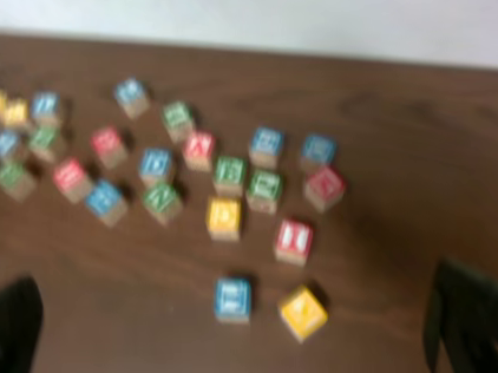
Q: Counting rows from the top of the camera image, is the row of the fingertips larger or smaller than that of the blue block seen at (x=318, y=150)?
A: larger
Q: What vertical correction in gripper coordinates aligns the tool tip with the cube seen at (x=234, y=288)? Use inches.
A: down: 7.4
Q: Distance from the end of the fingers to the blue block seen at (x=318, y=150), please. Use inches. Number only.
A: 13.7
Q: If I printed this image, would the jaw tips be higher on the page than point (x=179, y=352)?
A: yes
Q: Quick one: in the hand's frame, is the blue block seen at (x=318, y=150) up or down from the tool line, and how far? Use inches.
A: down: 3.8
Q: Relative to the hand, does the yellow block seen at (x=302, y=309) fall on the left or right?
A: right
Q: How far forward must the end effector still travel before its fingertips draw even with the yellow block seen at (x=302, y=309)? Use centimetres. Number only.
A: 18.4
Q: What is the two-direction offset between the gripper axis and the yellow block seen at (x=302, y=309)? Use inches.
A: right: 2.6, down: 7.6
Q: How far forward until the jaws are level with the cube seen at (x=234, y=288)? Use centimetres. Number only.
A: 20.3
